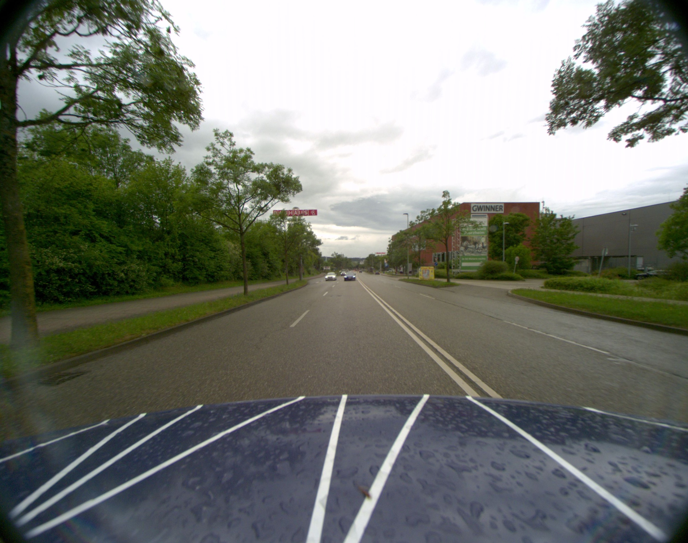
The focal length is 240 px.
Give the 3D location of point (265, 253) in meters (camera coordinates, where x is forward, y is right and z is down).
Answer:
(37.80, -12.53, -3.25)

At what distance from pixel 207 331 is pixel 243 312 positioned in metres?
3.49

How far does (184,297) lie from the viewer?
1530 cm

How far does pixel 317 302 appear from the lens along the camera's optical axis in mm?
13032

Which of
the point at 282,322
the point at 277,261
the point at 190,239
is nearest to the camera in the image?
the point at 282,322

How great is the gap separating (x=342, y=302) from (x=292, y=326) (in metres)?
5.50

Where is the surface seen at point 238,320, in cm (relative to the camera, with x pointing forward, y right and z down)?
(893, -396, 171)

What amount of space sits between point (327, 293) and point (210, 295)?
818 cm

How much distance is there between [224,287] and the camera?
22739mm

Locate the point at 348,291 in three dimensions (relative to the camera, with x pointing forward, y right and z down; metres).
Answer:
(19.27, 0.27, 1.40)

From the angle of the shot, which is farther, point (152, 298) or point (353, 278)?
point (353, 278)

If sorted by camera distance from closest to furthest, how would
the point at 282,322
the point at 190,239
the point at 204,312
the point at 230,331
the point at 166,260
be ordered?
the point at 230,331, the point at 282,322, the point at 204,312, the point at 166,260, the point at 190,239

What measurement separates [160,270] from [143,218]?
3.66 meters

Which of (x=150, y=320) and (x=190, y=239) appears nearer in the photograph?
(x=150, y=320)

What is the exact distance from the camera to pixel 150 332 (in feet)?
21.6

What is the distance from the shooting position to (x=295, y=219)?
72.8 feet

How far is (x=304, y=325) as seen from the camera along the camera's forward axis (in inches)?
300

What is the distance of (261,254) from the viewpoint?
33741 mm

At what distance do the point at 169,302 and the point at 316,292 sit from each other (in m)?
9.81

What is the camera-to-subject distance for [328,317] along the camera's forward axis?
8839mm

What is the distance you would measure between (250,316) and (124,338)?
4086 millimetres

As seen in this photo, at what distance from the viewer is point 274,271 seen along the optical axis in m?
37.9

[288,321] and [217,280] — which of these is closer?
[288,321]
